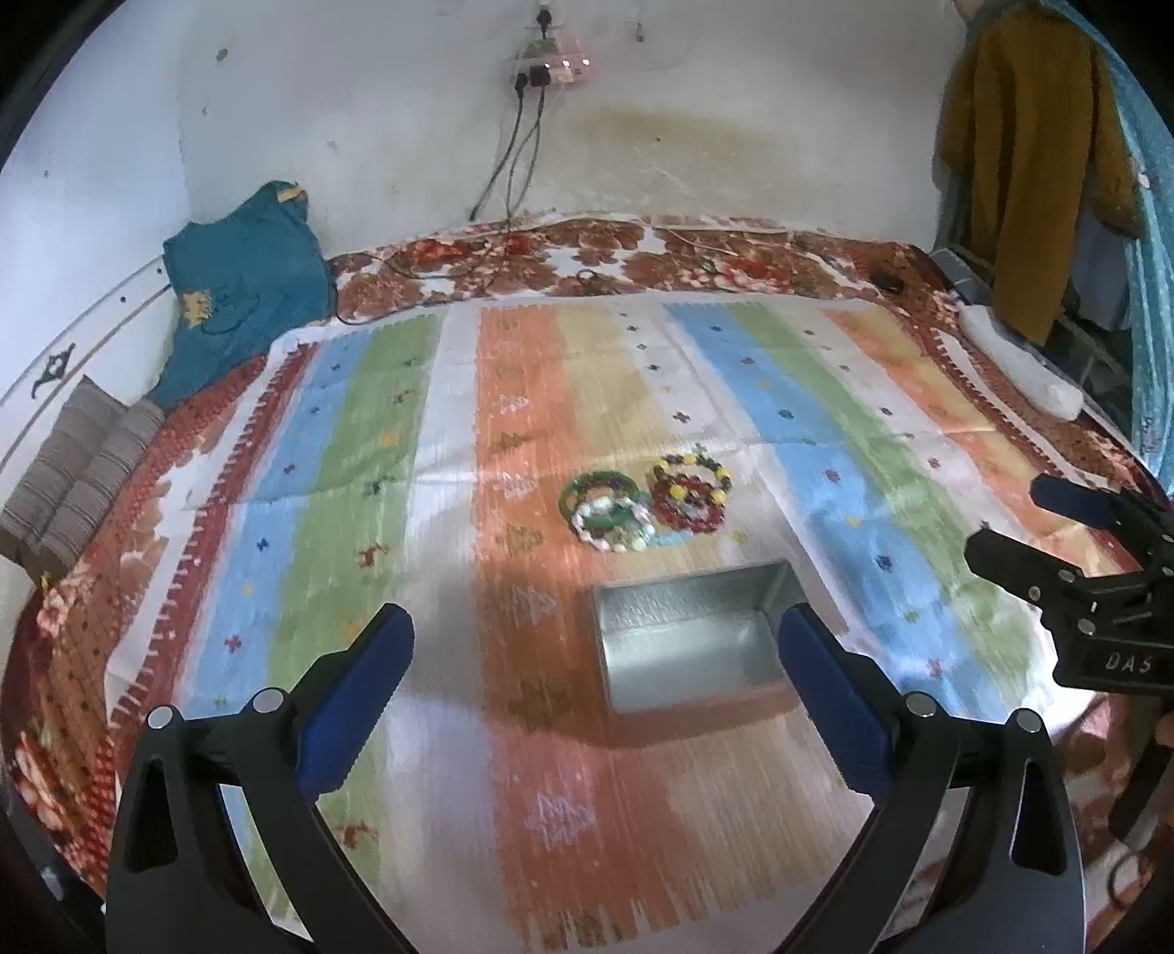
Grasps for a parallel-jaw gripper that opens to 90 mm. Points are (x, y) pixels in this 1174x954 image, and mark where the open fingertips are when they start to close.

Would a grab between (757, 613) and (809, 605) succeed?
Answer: Yes

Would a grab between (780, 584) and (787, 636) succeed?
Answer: No

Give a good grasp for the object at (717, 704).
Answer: [[712, 691], [723, 734]]

